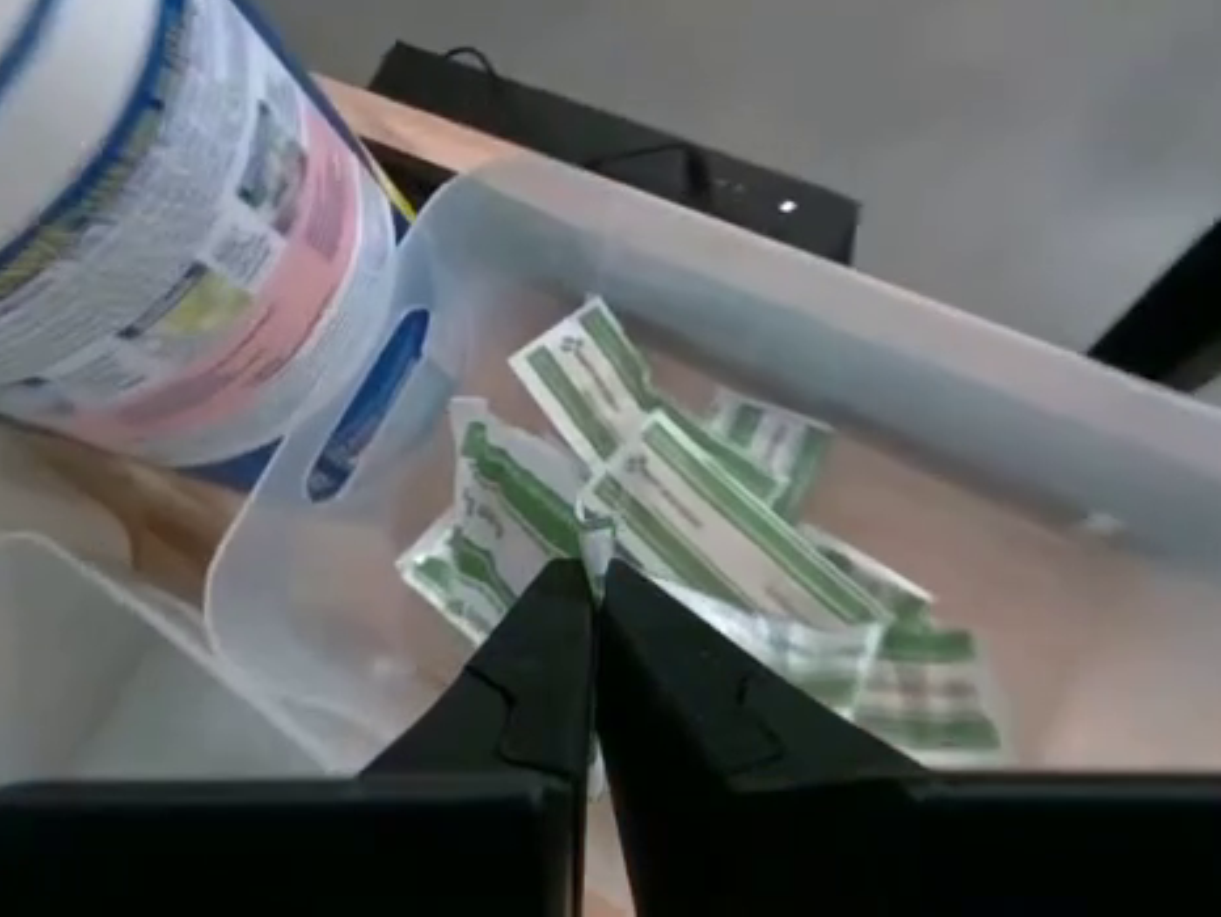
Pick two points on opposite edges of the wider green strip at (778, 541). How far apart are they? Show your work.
True span: about 7.5 cm
Edge pixels: (647, 429), (870, 620)
Span in pixels = sqrt((870 - 647)^2 + (620 - 429)^2) = 294 px
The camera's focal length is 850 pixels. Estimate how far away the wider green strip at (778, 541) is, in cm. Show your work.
Depth = focal length * true span / span in pixels = 850 * 7.5 / 294 = 21.7 cm
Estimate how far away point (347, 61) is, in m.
1.405
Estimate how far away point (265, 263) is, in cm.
16.9
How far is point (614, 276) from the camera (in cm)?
23.8
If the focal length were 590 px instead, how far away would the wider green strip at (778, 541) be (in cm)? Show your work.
Depth = focal length * true span / span in pixels = 590 * 7.5 / 294 = 15.1 cm
